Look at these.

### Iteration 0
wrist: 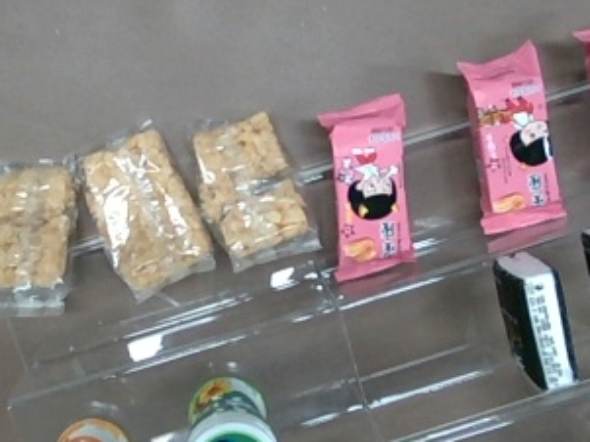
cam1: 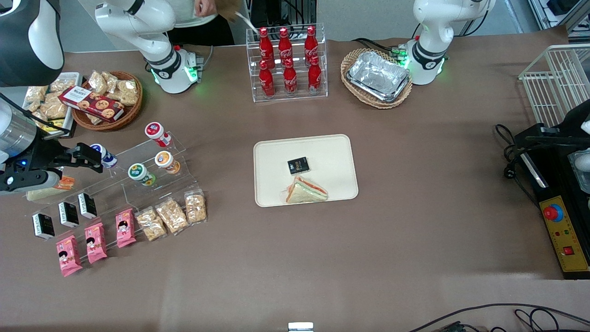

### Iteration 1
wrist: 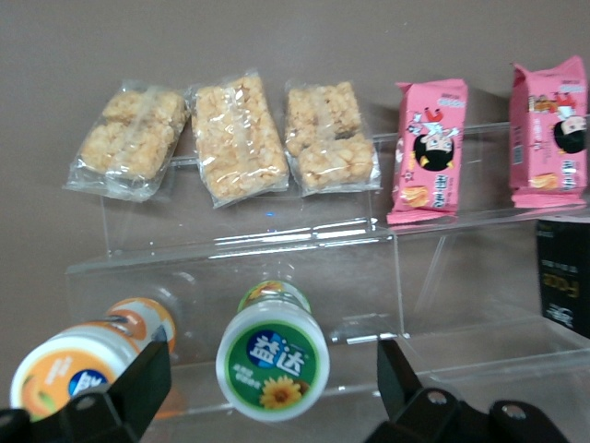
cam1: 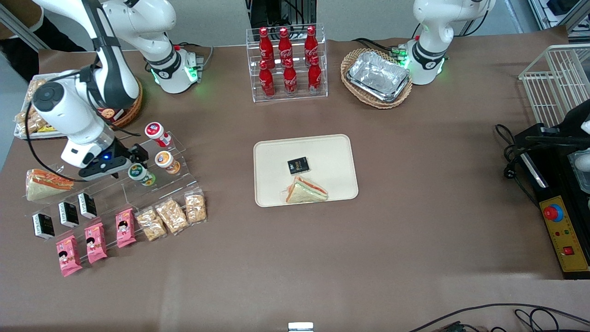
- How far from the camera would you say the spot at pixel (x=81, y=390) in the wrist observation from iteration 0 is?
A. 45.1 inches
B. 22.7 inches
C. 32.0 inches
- B.
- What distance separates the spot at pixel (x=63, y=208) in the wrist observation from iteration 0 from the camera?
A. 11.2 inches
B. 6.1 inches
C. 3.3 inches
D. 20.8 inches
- D.
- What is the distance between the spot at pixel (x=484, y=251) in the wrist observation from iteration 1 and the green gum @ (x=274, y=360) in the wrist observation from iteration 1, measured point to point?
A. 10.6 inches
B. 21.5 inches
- A.
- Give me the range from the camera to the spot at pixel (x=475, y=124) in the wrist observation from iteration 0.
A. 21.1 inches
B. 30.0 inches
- A.
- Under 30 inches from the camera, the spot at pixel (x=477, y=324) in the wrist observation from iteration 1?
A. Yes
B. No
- A.
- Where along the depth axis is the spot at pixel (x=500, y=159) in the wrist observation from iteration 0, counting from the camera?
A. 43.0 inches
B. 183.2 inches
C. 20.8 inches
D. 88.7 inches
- C.
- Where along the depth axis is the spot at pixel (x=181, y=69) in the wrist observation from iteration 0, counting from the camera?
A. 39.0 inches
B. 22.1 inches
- B.
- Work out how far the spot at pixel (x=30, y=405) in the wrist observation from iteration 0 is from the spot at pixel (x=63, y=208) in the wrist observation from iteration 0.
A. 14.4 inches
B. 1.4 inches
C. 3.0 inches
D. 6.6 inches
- D.
